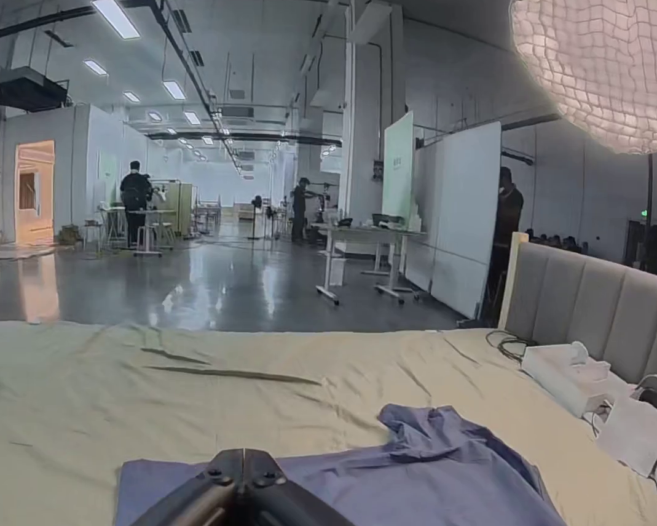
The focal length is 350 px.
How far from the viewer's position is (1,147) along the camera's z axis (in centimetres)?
481.7

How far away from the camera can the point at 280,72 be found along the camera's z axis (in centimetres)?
720.9

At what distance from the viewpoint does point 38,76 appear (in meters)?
4.24

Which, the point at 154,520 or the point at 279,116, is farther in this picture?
the point at 279,116

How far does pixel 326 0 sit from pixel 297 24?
0.88 meters

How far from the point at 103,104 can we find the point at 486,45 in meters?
8.41

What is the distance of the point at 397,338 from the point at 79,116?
7.35 metres

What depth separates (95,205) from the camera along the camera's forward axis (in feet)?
19.21

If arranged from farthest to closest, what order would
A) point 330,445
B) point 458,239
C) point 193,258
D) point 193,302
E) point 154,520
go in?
point 193,258 > point 458,239 > point 193,302 > point 330,445 > point 154,520

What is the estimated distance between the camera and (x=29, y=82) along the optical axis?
4.08 metres

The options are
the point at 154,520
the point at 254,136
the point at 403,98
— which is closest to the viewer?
the point at 154,520

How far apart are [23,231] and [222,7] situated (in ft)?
19.86

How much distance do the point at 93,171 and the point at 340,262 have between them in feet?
17.57

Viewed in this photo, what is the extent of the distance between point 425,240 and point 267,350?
3510 mm

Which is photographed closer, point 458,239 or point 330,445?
point 330,445

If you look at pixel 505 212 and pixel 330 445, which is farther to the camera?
pixel 505 212

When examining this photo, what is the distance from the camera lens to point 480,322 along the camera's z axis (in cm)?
296.0

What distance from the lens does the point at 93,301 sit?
2732mm

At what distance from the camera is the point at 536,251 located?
1.17 meters

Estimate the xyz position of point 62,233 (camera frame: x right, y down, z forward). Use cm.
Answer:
(-507.4, -71.9, 540.0)

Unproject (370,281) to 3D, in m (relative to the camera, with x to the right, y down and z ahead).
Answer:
(0.563, 0.235, 4.609)

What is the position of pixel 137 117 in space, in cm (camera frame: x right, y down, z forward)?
(-408.2, -341.5, 664.9)

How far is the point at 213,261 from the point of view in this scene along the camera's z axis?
4.94 meters
